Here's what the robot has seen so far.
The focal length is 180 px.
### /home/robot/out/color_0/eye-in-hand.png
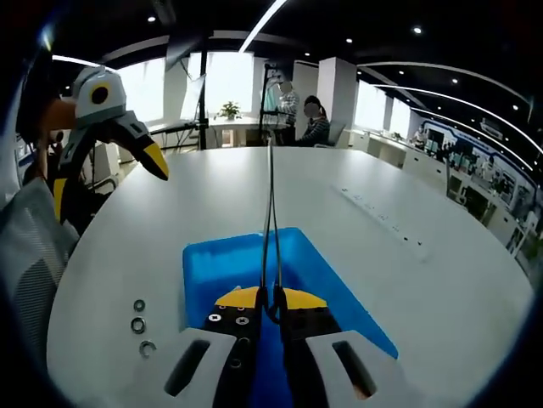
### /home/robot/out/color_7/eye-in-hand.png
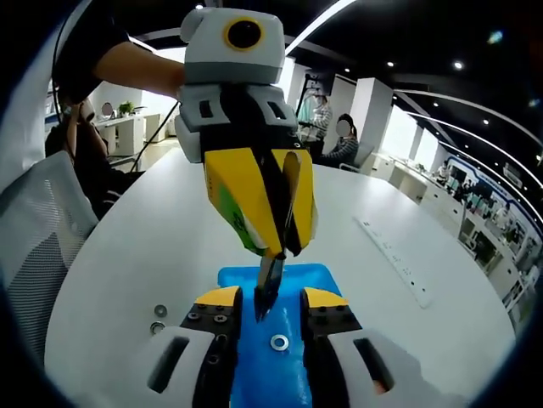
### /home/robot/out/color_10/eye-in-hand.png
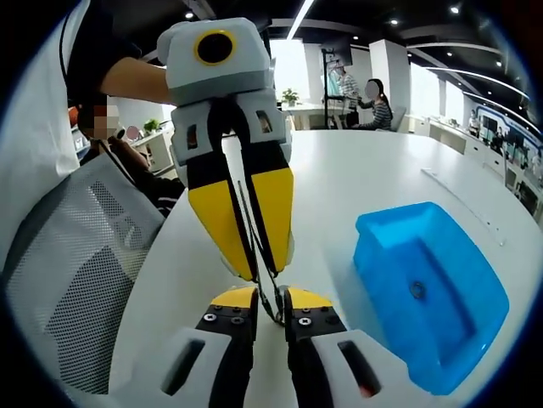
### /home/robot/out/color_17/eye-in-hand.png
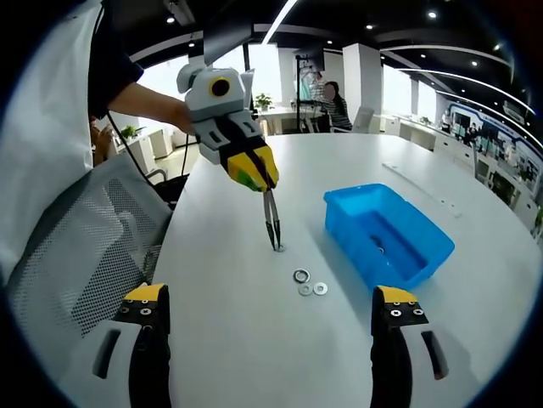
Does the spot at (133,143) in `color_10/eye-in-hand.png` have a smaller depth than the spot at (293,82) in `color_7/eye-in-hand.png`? Yes
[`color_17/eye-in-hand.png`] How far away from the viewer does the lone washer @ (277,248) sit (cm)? 23.0 cm
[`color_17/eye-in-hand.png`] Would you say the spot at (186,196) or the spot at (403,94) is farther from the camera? The spot at (403,94)
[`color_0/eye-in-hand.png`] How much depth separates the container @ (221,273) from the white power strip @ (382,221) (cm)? 13.5 cm
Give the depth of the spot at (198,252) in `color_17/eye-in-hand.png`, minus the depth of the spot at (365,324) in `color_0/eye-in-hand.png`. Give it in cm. 12.9 cm
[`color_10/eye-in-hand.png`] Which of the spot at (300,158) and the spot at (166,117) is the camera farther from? The spot at (166,117)
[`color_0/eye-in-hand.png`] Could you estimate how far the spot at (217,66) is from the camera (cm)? 303.4 cm
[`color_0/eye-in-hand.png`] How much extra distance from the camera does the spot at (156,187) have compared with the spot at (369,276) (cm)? 17.9 cm
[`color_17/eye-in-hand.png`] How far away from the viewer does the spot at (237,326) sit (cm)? 14.4 cm
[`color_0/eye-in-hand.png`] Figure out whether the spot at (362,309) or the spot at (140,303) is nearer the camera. The spot at (362,309)
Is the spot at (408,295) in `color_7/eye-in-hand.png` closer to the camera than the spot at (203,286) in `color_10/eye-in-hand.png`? No
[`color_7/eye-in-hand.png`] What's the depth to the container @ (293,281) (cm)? 19.6 cm
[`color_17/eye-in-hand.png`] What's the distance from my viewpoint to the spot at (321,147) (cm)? 61.6 cm
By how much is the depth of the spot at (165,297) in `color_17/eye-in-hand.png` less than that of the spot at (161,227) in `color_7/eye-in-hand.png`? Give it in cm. 17.1 cm
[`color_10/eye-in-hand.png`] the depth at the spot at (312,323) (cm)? 6.8 cm
